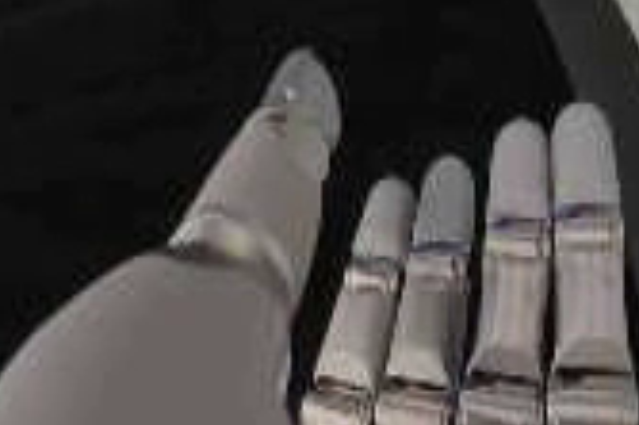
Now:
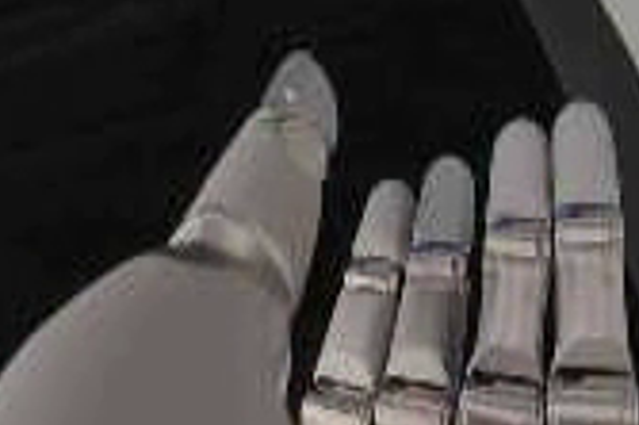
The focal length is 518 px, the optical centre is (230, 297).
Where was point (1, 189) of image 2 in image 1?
[3, 151]
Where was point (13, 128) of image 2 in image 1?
[15, 90]
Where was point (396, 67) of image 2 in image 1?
[398, 33]
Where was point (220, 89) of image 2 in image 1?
[222, 53]
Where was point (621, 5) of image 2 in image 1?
out of view
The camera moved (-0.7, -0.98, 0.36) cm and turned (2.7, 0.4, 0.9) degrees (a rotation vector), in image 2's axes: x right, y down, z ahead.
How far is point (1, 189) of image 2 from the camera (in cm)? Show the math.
In image 1: (3, 151)
Lens distortion: too large to triangulate
Estimated depth ≈ 96.7 cm
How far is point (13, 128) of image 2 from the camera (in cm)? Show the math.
In image 1: (15, 90)
Lens distortion: too large to triangulate
Estimated depth ≈ 103.9 cm
